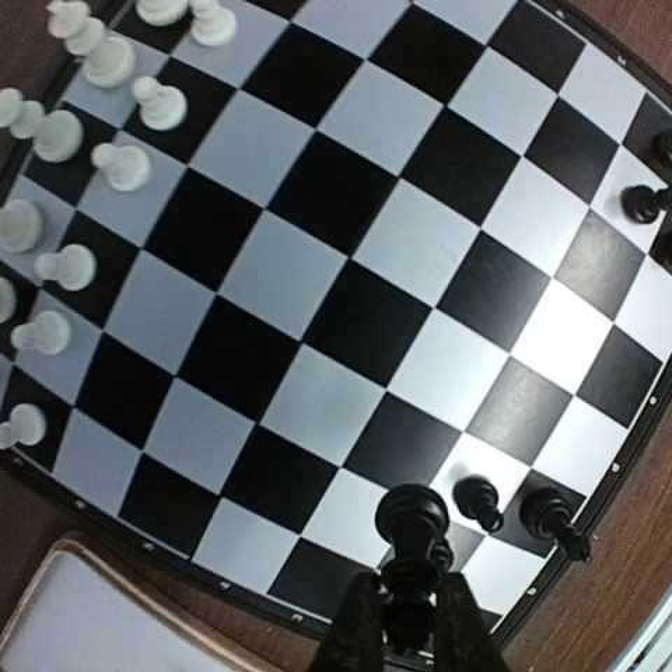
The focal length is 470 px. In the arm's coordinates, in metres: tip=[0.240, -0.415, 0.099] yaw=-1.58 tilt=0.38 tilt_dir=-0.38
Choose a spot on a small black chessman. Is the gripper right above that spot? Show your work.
Small black chessman: pixel (399, 615)
Going straight down, the gripper lands at: (409, 593)
Gap right in the picture ≈ -0.003 m
Gap up in the picture ≈ 0.002 m
Picture right, in the arm's axes = (cos(yaw), sin(yaw)) = (cos(-1.58), sin(-1.58)) = (-0.009, -1.000)
Picture up, in the arm's axes = (-sin(yaw), cos(yaw)) = (1.000, -0.009)
Move = gap right × picture right + gap up × picture up = -0.003 × (-0.009, -1.000) + 0.002 × (1.000, -0.009) = (0.002, 0.003) m
Goal = tip + move = (0.240, -0.415) + (0.002, 0.003) = (0.242, -0.412) m
Distance to move = √(0.002² + 0.003²) = 0.004 m
Lined up (within 0.02 m)? 0.004 < 0.02, so yes
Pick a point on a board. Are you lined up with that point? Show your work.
Board: pixel (378, 279)
Going straight down, the gripper lands at: (409, 593)
Gap right in the picture ≈ -0.001 m
Gap up in the picture ≈ 0.071 m
Picture right, in the arm's axes = (cos(yaw), sin(yaw)) = (cos(-1.58), sin(-1.58)) = (-0.009, -1.000)
Picture up, in the arm's axes = (-sin(yaw), cos(yaw)) = (1.000, -0.009)
Move = gap right × picture right + gap up × picture up = -0.001 × (-0.009, -1.000) + 0.071 × (1.000, -0.009) = (0.071, 0.000) m
Goal = tip + move = (0.240, -0.415) + (0.071, 0.000) = (0.311, -0.415) m
Distance to move = √(0.071² + 0.000²) = 0.071 m
Lined up (within 0.02 m)? 0.071 ≥ 0.02, so no
